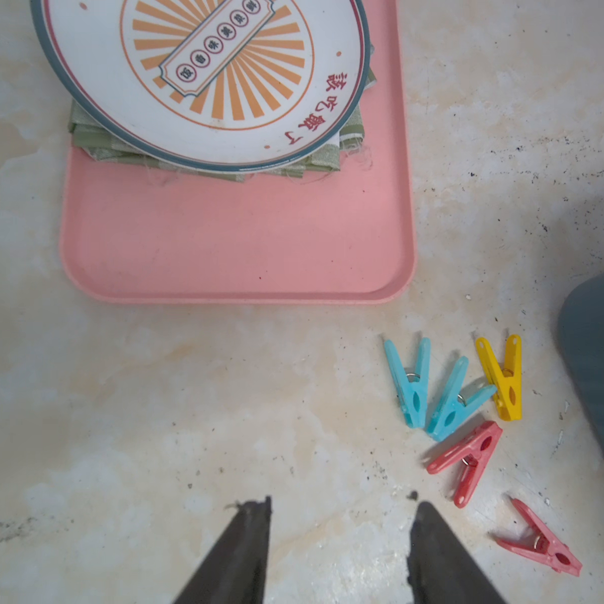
Q1. With a tolerance of 5 centimetres, is the gripper pointed at the thin teal clothespin located at (411, 391)?
A1. no

Q2. With a tolerance of 4.5 centimetres, is the gripper pointed at the pink tray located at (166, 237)?
A2. no

Q3. Does the printed round plate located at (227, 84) sit on the left-hand side of the gripper in this picture?
A3. yes

